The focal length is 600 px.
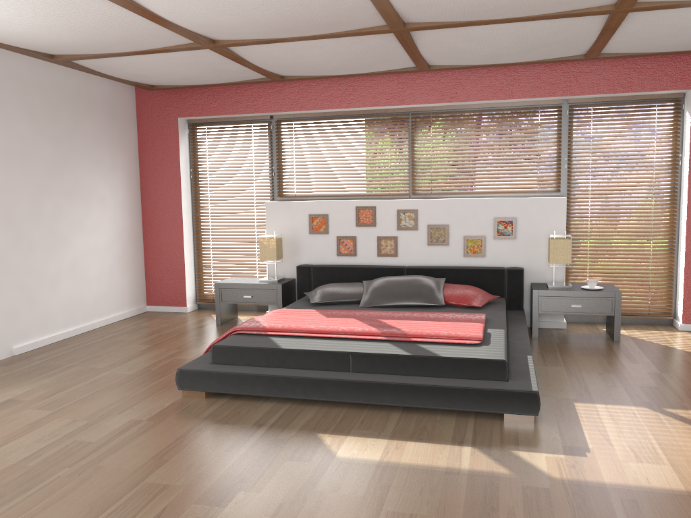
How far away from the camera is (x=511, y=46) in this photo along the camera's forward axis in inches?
173

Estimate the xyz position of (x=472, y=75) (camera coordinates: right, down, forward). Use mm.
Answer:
(1181, -1701, 5557)

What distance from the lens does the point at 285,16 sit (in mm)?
3565

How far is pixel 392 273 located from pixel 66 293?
118 inches

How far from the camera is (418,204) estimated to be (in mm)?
5711

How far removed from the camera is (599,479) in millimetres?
2619

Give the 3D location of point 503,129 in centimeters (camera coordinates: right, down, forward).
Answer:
(150, -124, 570)

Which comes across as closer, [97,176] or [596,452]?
[596,452]

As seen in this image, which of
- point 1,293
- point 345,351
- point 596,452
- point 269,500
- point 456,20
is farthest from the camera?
point 1,293

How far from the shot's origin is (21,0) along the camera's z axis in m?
3.32

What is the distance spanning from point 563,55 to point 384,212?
6.80 feet

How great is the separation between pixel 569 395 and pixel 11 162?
4536 millimetres

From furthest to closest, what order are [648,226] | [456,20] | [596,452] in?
[648,226], [456,20], [596,452]

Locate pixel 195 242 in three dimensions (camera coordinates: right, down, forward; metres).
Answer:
(-1.67, -0.18, 6.65)

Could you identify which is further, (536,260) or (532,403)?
(536,260)

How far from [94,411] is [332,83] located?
378cm

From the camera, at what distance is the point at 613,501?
243cm

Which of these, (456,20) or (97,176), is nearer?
(456,20)

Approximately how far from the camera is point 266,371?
3.66 meters

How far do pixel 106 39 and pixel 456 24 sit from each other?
7.70 ft

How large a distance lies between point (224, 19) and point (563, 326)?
3.90 meters

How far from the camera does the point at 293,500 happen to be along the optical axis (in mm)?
2485

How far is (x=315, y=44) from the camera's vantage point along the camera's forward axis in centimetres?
439
